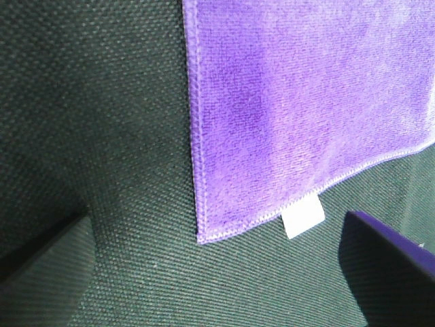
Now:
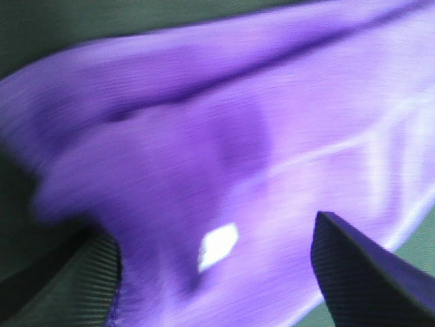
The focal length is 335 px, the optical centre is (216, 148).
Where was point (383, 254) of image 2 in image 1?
on the gripper
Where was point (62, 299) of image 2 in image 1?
on the gripper
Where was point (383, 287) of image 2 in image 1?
on the gripper
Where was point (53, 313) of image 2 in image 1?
on the gripper
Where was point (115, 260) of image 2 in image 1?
on the gripper
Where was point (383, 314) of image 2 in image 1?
on the gripper
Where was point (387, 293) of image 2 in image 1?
on the gripper
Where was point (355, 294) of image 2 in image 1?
on the gripper
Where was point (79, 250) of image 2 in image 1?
on the gripper
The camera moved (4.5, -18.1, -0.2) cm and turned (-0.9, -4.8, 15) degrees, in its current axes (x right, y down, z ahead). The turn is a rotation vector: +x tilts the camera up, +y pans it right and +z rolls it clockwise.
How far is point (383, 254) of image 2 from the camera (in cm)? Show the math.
In image 1: it moves with the camera, so can't triangulate
Depth ≈ 8.9 cm
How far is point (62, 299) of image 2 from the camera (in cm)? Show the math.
In image 1: it moves with the camera, so can't triangulate
Depth ≈ 7.6 cm
